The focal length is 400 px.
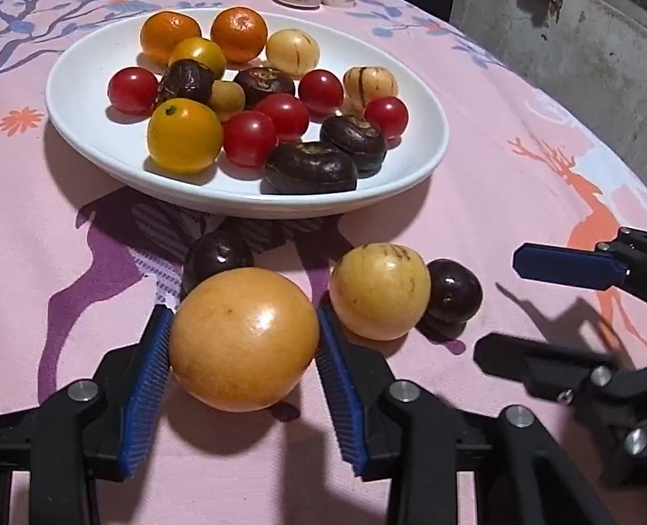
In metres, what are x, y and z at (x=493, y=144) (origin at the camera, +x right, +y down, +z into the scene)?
(0.147, -0.093, 0.306)

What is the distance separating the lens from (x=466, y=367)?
0.565 feet

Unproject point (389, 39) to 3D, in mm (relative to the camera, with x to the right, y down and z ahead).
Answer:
(91, -265, 427)

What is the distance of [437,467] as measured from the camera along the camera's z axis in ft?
0.208

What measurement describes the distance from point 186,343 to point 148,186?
7.4 centimetres

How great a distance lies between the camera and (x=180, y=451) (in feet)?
0.394

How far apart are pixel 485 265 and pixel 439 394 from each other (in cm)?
8.7

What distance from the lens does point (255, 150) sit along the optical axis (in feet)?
0.622

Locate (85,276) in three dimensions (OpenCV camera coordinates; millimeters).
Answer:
(-100, 8, 148)

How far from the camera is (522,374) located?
0.418 ft

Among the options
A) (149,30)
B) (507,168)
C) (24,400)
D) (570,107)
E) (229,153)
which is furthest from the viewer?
(570,107)

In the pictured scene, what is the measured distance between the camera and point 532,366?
0.398ft

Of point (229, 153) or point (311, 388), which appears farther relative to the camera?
point (229, 153)

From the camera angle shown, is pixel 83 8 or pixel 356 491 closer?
pixel 356 491

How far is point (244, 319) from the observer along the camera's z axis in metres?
0.103

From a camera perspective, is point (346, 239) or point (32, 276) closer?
point (32, 276)

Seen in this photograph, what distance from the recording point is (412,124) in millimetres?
258

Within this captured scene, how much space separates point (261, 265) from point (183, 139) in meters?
0.068

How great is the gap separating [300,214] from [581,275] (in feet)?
0.466

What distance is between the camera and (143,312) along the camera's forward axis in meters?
0.148

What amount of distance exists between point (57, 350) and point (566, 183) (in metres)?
0.387

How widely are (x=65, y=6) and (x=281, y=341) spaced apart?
490 mm

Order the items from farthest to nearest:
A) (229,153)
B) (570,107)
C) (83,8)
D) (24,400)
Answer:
(570,107), (83,8), (229,153), (24,400)
